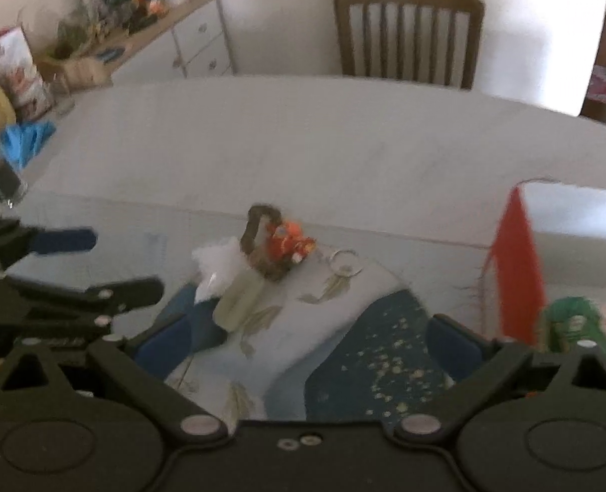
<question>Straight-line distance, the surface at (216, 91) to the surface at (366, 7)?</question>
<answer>Roughly 70.4 centimetres.</answer>
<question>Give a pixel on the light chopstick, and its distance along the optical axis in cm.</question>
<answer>Not visible.</answer>
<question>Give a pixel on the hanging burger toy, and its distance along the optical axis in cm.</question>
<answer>Not visible.</answer>
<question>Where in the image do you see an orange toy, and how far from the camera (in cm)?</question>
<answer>(288, 241), 32.0 centimetres</answer>
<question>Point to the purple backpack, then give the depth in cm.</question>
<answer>Not in view.</answer>
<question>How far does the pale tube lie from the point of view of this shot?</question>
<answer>Roughly 29.4 centimetres.</answer>
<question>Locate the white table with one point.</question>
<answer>(270, 139)</answer>
